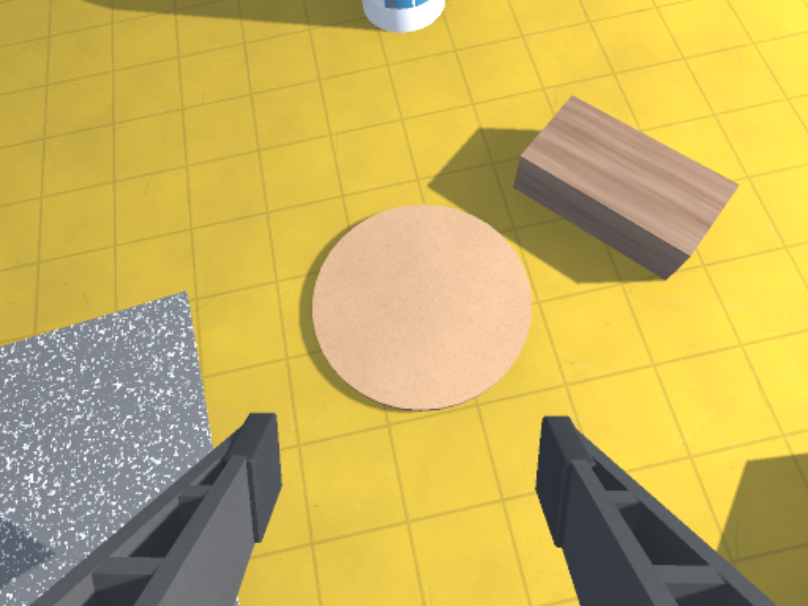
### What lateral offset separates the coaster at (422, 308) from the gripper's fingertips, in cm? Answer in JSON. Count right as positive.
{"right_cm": 0.5}

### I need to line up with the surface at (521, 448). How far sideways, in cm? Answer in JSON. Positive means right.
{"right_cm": 4.5}

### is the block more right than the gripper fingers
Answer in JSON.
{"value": true}

